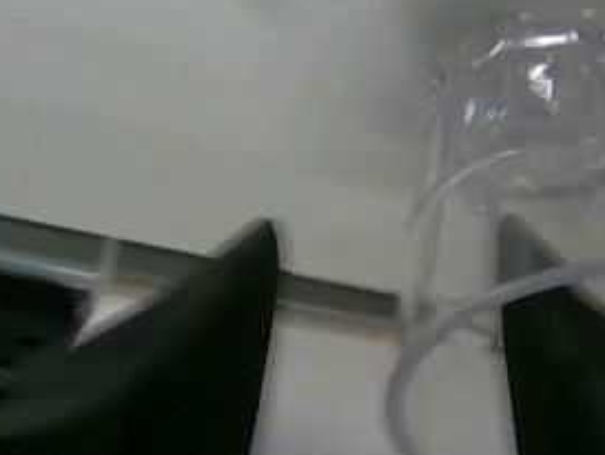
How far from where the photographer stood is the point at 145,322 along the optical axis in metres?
0.102

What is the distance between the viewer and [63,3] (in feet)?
0.523

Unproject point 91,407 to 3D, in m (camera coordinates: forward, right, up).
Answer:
(0.076, -0.017, -0.014)

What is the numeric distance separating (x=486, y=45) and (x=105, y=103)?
7.8 centimetres

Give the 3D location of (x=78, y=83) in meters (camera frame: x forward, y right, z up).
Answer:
(0.178, -0.044, 0.029)

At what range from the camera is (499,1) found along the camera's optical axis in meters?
0.154

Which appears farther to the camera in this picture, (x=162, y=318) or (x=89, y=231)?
(x=89, y=231)

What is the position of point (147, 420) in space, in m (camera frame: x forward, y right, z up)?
(0.077, -0.013, -0.016)

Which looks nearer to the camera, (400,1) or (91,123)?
(400,1)

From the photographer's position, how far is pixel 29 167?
203 millimetres

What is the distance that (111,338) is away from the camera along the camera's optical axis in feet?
0.322

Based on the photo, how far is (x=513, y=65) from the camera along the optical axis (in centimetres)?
15.7

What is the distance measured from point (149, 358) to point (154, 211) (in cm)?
12.9

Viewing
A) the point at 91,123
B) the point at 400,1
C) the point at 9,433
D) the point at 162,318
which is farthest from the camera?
the point at 91,123

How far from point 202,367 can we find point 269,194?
118mm

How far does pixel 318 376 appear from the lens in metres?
0.279

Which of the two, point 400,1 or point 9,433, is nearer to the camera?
point 9,433

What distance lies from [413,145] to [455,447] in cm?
16.7

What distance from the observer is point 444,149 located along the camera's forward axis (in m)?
0.169

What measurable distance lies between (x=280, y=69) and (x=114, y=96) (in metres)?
0.035

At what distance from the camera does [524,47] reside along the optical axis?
157 mm

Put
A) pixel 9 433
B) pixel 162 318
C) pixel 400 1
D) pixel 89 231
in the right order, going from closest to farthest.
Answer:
pixel 9 433, pixel 162 318, pixel 400 1, pixel 89 231

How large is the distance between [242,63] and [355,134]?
31 mm
